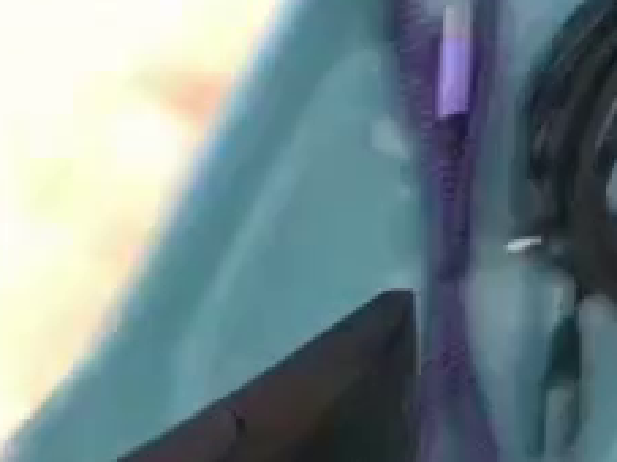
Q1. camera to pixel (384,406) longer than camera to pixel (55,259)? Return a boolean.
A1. false

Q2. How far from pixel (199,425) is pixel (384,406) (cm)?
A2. 2.2

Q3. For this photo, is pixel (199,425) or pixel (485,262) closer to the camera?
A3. pixel (199,425)

